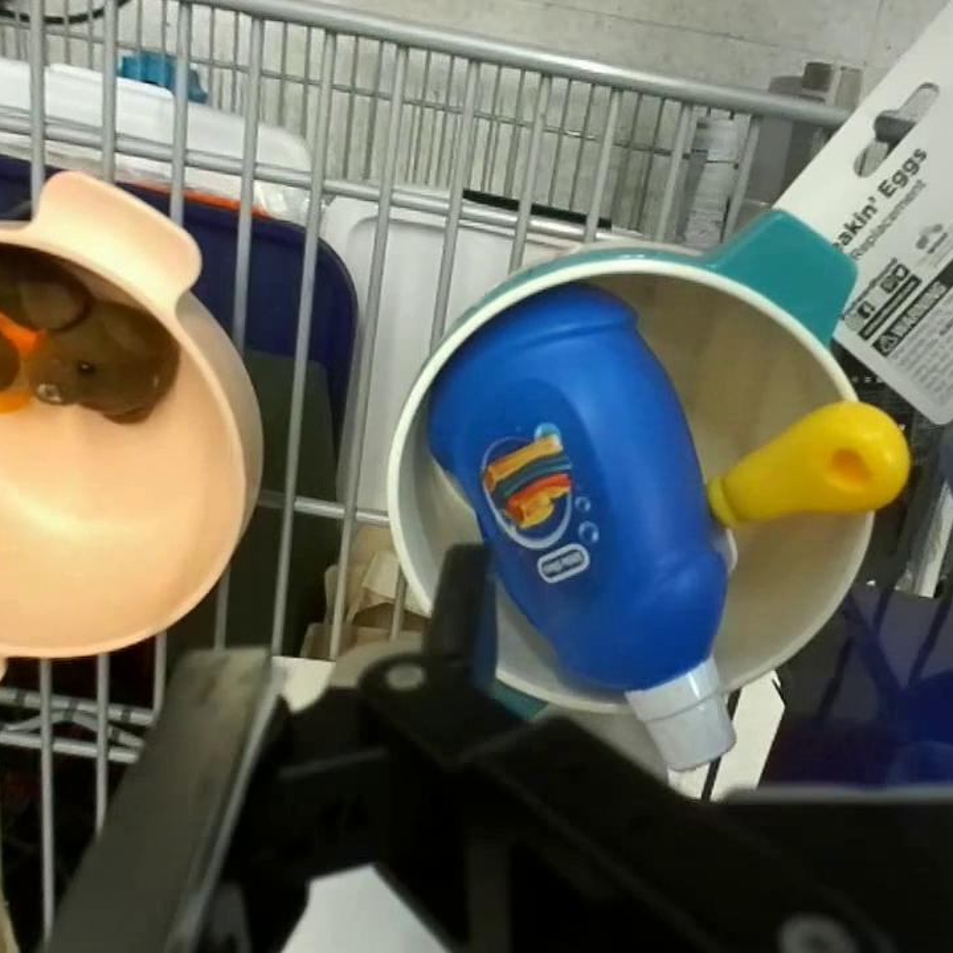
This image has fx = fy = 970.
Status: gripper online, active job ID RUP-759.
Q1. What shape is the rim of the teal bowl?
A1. Round, like a circle

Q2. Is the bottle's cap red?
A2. No, the bottle's cap is white.

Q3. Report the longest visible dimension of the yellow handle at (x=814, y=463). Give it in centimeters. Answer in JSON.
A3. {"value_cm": 4.7}

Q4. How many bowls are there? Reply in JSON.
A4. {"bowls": 2}

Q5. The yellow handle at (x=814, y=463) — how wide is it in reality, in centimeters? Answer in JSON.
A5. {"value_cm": 2.4}

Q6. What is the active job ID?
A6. The active job ID is RUP-759.

